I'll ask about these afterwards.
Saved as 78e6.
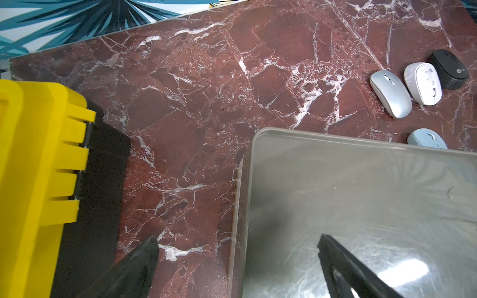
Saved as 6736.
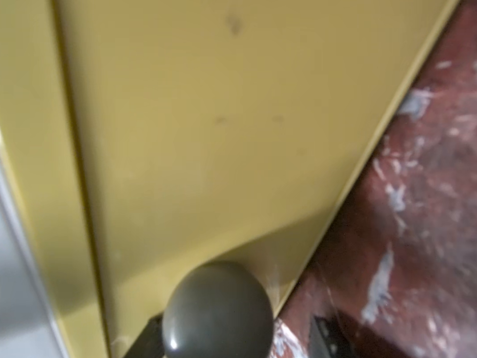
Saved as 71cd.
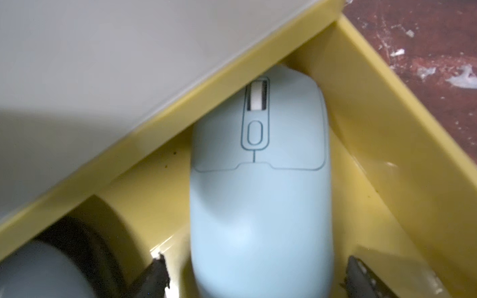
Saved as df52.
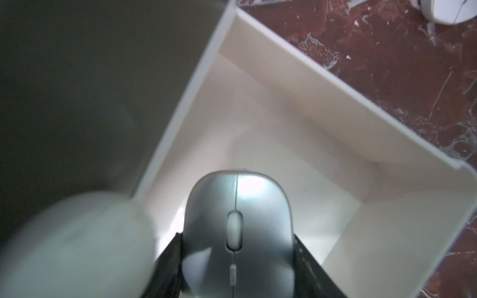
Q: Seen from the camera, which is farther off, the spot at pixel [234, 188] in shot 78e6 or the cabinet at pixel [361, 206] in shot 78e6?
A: spot at pixel [234, 188] in shot 78e6
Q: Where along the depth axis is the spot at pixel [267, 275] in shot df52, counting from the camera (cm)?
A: 6.5
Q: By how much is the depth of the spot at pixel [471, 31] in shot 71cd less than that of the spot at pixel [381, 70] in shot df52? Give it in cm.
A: 8.5
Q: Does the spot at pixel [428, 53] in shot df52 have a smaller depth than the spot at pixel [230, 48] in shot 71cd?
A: nope
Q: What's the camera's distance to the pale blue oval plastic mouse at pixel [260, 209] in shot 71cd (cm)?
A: 7.8
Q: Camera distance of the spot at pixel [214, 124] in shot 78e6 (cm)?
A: 34.9
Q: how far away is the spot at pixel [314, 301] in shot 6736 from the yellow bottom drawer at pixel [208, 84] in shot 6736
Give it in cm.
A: 8.0
